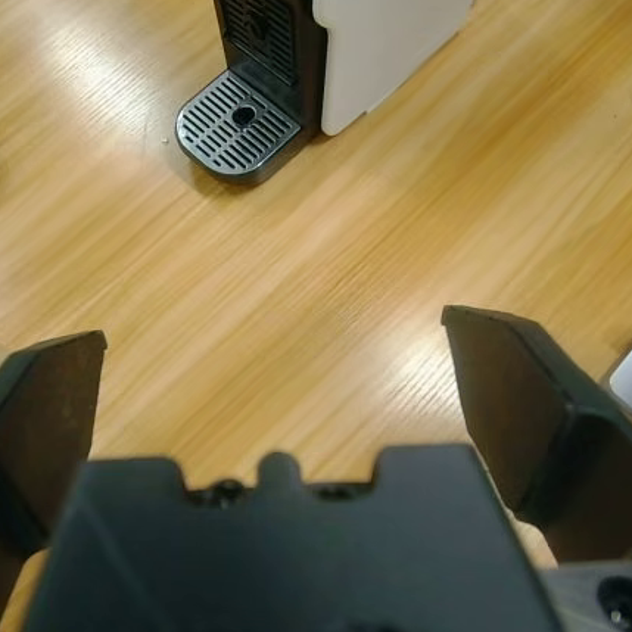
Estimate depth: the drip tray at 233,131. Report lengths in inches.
Roughly 13.2 inches

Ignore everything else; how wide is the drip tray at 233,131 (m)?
Roughly 0.086 metres

